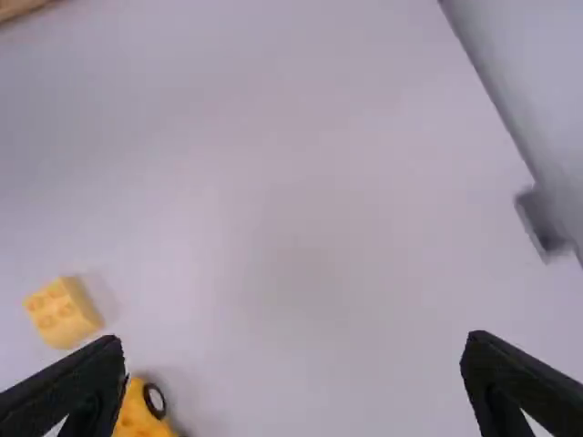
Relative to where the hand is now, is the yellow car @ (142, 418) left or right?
left
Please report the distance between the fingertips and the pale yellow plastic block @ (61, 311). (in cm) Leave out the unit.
23.3
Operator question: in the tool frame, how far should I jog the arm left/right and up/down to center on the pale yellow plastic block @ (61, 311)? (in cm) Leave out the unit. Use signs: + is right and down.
(-16.8, 9.6)
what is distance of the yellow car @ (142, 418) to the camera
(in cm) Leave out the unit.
24.6
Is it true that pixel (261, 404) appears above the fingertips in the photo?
no
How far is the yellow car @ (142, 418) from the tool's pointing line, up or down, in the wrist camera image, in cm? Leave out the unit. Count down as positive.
15.7
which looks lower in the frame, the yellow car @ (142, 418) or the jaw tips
the yellow car @ (142, 418)
